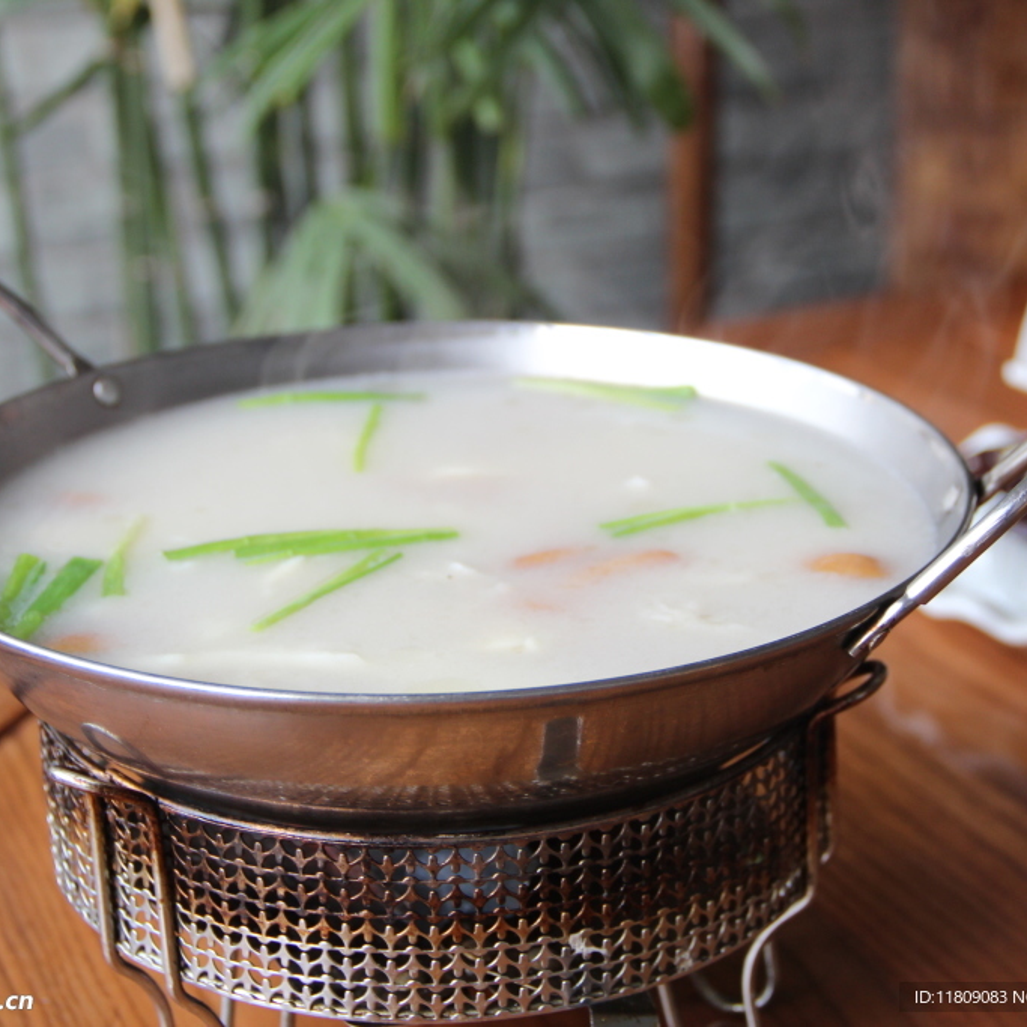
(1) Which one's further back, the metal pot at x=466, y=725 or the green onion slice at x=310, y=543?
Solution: the green onion slice
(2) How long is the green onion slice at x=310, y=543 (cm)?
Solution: around 8.6 cm
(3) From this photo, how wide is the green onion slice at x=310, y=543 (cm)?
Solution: around 0.6 cm
